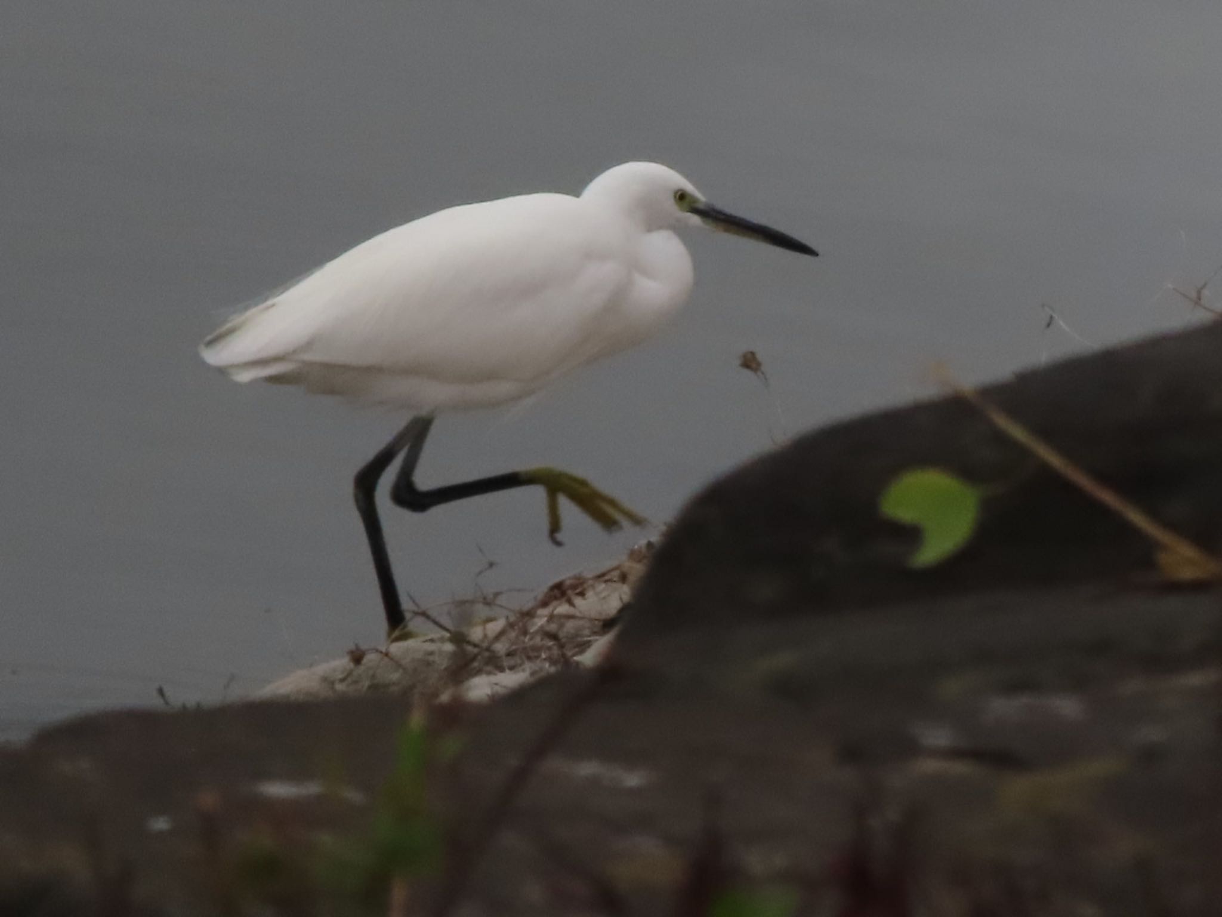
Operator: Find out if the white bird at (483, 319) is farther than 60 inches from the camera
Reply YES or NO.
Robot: YES
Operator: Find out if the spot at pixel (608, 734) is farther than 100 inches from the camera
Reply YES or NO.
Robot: NO
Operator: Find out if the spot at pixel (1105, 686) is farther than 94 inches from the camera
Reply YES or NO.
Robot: NO
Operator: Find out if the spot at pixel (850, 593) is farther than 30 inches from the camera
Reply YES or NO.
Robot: YES
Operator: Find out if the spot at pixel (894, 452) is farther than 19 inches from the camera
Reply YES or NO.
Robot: YES
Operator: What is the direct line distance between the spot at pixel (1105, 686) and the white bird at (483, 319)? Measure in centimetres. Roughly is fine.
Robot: 97
